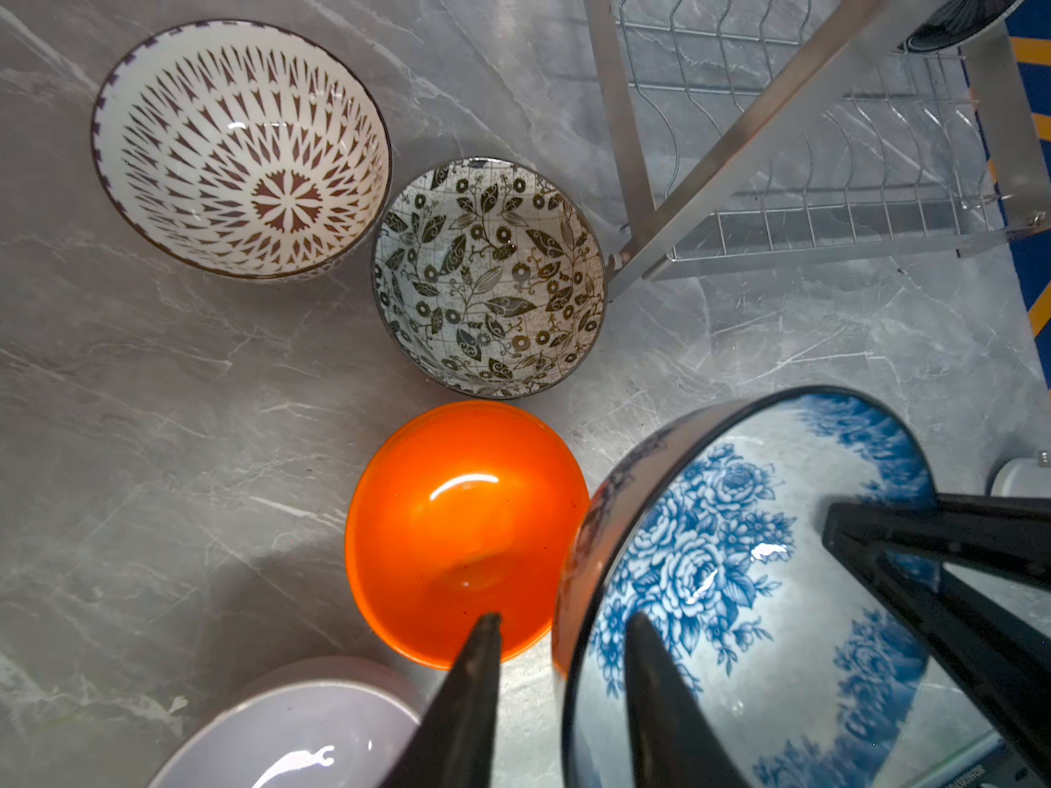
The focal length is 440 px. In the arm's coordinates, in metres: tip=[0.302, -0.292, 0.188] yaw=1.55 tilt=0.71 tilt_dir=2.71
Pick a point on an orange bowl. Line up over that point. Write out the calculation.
Orange bowl: pixel (459, 526)
Where the gripper would land: (565, 637)
Offset right in the picture ≈ -0.007 m
Offset up in the picture ≈ 0.005 m
Picture right, in the arm's axes = (cos(yaw), sin(yaw)) = (cos(1.55), sin(1.55)) = (0.021, 1.000)
Picture up, in the arm's axes = (-sin(yaw), cos(yaw)) = (-1.000, 0.021)
Move = offset right × picture right + offset up × picture up = -0.007 × (0.021, 1.000) + 0.005 × (-1.000, 0.021) = (-0.005, -0.007) m
Goal = tip + move = (0.302, -0.292) + (-0.005, -0.007) = (0.297, -0.299) m
Distance to move = √((-0.005)² + (-0.007)²) = 0.009 m
Lined up already (within 0.02 m)? 0.009 < 0.02, so yes
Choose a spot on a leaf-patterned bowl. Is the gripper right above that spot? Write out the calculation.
Leaf-patterned bowl: pixel (487, 280)
Where the gripper would land: (565, 637)
Offset right in the picture ≈ 0.005 m, after correcting for the viewing angle (in raw pixels, the point is left of the landing spot)
Offset up in the picture ≈ 0.138 m
Picture right, in the arm's axes = (cos(yaw), sin(yaw)) = (cos(1.55), sin(1.55)) = (0.021, 1.000)
Picture up, in the arm's axes = (-sin(yaw), cos(yaw)) = (-1.000, 0.021)
Move = offset right × picture right + offset up × picture up = 0.005 × (0.021, 1.000) + 0.138 × (-1.000, 0.021) = (-0.138, 0.008) m
Goal = tip + move = (0.302, -0.292) + (-0.138, 0.008) = (0.164, -0.284) m
Distance to move = √((-0.138)² + 0.008²) = 0.138 m
Lined up (within 0.02 m)? 0.138 ≥ 0.02, so no
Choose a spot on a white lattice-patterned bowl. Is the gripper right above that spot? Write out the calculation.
White lattice-patterned bowl: pixel (241, 150)
Where the gripper would land: (565, 637)
Offset right in the picture ≈ -0.124 m
Offset up in the picture ≈ 0.186 m
Picture right, in the arm's axes = (cos(yaw), sin(yaw)) = (cos(1.55), sin(1.55)) = (0.021, 1.000)
Picture up, in the arm's axes = (-sin(yaw), cos(yaw)) = (-1.000, 0.021)
Move = offset right × picture right + offset up × picture up = -0.124 × (0.021, 1.000) + 0.186 × (-1.000, 0.021) = (-0.189, -0.120) m
Goal = tip + move = (0.302, -0.292) + (-0.189, -0.120) = (0.113, -0.412) m
Distance to move = √((-0.189)² + (-0.120)²) = 0.224 m
Lined up (within 0.02 m)? 0.224 ≥ 0.02, so no
